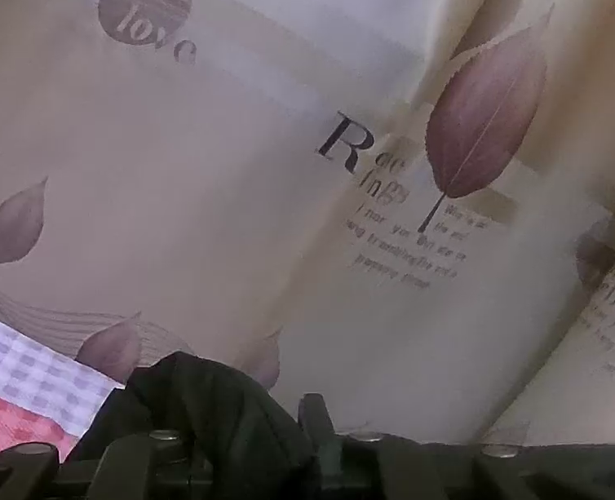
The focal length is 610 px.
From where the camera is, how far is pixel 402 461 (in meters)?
0.092

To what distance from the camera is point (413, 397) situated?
1.815 ft

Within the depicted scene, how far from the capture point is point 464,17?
0.455m

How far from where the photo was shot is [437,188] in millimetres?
455

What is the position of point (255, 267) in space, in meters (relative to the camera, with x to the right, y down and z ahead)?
(-0.045, 0.015, 0.527)

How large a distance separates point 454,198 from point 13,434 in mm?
375

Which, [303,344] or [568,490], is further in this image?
[303,344]

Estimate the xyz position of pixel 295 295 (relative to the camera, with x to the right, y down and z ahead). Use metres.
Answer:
(-0.010, 0.038, 0.509)

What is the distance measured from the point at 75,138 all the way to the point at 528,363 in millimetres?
465

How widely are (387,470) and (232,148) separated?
0.441m

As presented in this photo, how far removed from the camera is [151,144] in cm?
50.2

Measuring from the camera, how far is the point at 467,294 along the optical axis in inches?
20.70

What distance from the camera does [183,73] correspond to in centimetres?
48.8

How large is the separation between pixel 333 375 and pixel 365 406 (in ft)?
0.163

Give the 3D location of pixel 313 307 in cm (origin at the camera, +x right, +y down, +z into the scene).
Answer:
(0.5, 4.7, 50.2)

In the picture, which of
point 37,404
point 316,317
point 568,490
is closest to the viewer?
point 568,490

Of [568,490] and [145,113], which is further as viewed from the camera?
[145,113]

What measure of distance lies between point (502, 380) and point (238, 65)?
0.378 metres

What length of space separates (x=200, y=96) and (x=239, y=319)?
0.196 m

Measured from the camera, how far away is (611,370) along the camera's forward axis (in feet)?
1.712

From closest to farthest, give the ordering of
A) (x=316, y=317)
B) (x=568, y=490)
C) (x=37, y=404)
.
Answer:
(x=568, y=490), (x=37, y=404), (x=316, y=317)

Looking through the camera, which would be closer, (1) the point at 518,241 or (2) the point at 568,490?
(2) the point at 568,490

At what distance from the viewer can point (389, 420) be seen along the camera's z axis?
558 mm
